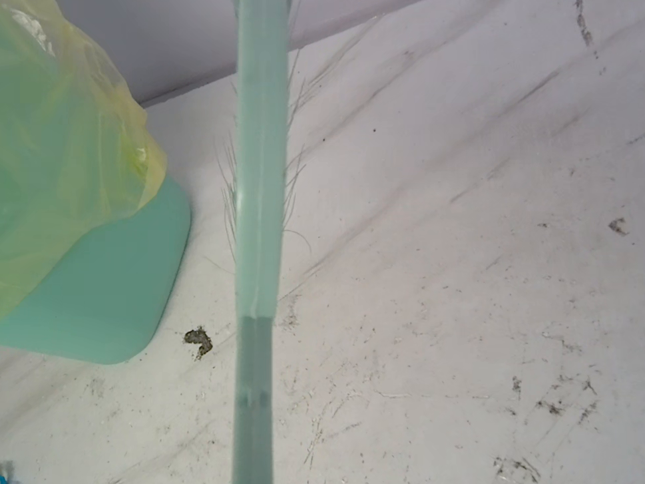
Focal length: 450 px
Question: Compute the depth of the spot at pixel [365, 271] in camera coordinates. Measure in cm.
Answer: The camera is 34.7 cm from the spot at pixel [365, 271].

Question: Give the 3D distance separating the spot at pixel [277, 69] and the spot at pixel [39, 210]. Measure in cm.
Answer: Looks like 21.7 cm.

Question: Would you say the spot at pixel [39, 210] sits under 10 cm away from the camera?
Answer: no

